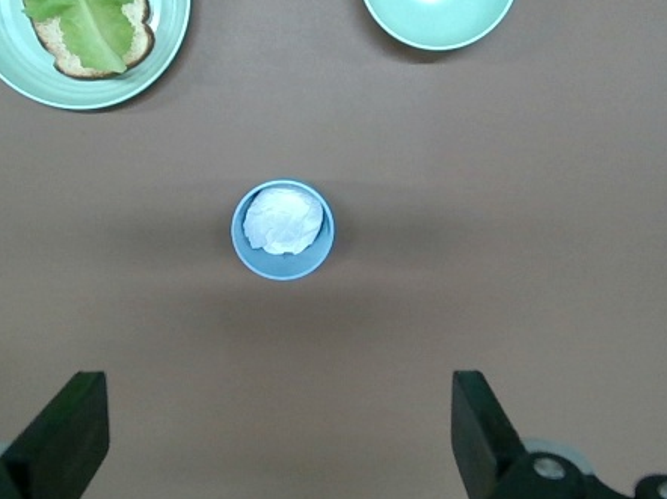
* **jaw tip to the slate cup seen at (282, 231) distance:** 34.2 cm
